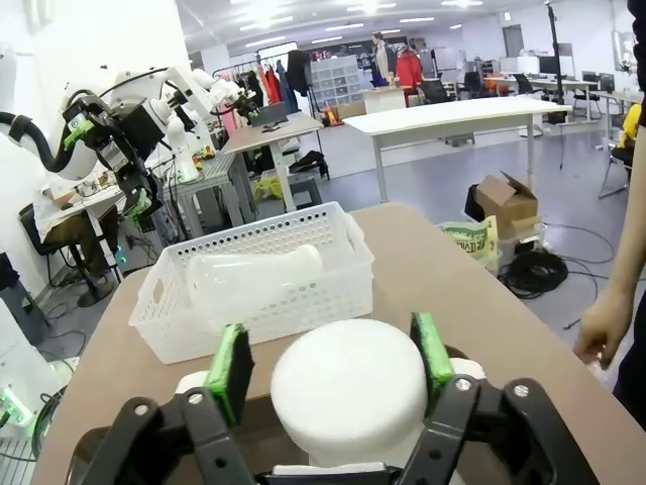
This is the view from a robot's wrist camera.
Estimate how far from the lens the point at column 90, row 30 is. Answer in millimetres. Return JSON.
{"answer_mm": 2909}
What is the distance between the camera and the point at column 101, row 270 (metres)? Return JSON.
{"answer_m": 2.428}
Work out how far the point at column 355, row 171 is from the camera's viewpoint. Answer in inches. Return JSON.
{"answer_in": 167.3}
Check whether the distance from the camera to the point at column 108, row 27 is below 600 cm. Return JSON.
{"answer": true}
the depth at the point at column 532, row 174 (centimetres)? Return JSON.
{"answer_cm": 191.7}
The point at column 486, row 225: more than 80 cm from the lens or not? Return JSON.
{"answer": true}
